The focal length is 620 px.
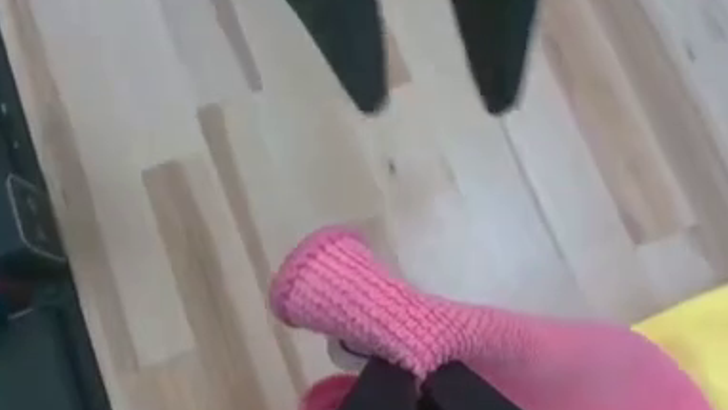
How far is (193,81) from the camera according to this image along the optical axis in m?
0.390

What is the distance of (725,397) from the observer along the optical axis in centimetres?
34.6

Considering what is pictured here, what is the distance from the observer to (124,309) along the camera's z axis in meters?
0.347

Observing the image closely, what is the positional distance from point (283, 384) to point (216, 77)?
0.631 ft

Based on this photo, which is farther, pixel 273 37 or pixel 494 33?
pixel 273 37

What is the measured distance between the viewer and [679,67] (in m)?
0.418

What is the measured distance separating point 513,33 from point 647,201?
25.1cm

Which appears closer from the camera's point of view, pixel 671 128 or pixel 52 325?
pixel 52 325

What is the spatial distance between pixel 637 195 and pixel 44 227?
0.347m

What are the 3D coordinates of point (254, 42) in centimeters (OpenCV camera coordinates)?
(-7.0, -10.1, 40.0)

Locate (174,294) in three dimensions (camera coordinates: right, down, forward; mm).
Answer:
(-109, 52, 351)

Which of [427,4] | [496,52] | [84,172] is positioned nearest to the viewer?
[496,52]

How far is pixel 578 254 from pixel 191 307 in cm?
23.1

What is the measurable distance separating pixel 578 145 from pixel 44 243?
1.037 ft

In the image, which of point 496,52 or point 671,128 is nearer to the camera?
point 496,52

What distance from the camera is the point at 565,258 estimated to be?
1.227ft

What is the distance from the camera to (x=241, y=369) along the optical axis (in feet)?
1.121

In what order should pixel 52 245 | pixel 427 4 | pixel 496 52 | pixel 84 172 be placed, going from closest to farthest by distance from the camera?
pixel 496 52
pixel 52 245
pixel 84 172
pixel 427 4

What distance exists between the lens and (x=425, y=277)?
1.195 ft

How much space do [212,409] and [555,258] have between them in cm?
21.8

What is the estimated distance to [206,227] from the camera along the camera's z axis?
1.194 feet

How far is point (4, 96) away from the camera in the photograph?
378mm

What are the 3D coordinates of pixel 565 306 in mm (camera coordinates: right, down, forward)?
(118, 60, 366)
